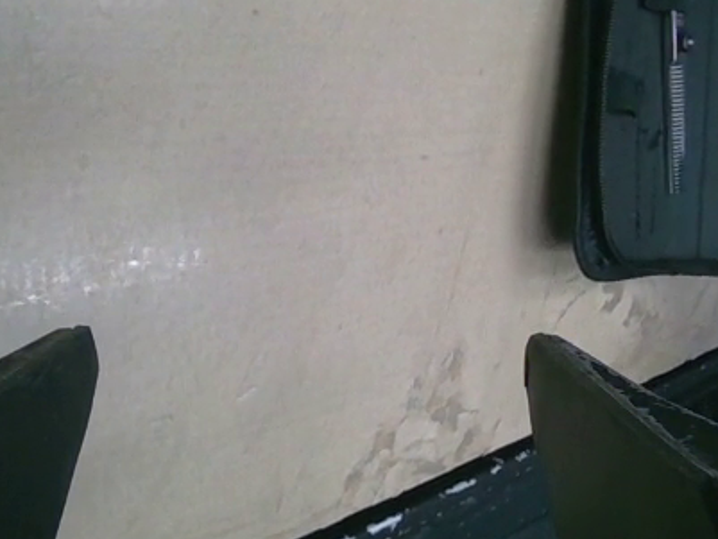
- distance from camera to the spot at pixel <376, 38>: 25 cm.
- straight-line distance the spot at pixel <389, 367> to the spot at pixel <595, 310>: 14 cm.
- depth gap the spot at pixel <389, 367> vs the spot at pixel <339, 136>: 4 cm.
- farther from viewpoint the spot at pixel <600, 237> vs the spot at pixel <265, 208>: The spot at pixel <600, 237>.
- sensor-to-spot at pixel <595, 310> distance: 39 cm.
